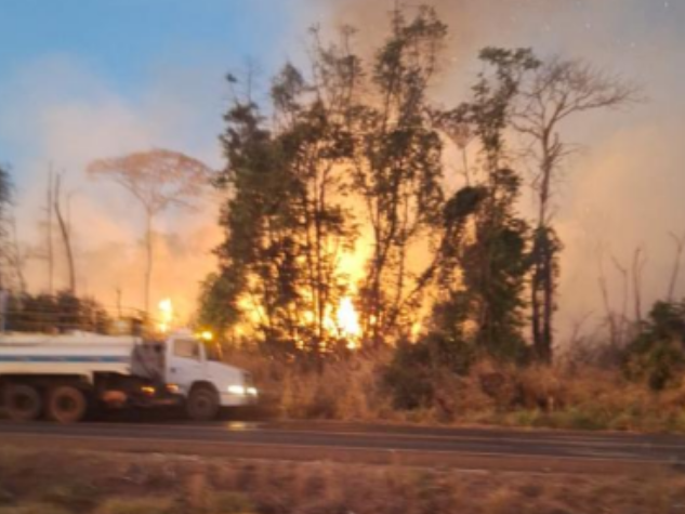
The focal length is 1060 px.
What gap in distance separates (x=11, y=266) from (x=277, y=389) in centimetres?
805

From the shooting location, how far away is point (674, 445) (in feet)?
62.7

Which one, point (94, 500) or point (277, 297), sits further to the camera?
point (277, 297)

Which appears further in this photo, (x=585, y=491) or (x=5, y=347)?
(x=5, y=347)

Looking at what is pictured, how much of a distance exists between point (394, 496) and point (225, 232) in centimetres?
1859

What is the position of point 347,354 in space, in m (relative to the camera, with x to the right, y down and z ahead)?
(0.16, 2.80, 30.48)

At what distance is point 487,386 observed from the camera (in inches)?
1111

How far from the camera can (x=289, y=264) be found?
32.2 m

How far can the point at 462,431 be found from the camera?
23.1m

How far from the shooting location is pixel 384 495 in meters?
11.6

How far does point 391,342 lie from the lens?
30799 millimetres

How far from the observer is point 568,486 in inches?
476

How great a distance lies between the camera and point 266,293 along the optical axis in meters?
31.8

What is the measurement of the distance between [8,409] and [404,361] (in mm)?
10775

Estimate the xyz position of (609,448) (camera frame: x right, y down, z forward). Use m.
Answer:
(4.62, 3.31, 18.38)

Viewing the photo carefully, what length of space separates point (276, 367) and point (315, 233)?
489 cm

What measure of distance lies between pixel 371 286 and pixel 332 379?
4.65m

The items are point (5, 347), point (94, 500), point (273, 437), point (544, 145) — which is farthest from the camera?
point (544, 145)

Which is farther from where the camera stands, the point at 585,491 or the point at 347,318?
the point at 347,318

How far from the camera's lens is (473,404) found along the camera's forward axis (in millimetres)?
27630

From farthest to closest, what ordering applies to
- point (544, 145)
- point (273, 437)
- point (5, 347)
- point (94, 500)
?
point (544, 145) → point (5, 347) → point (273, 437) → point (94, 500)

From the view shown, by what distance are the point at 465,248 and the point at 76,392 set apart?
13.2 meters

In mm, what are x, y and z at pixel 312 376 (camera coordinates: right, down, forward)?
(-825, 3239, 28905)
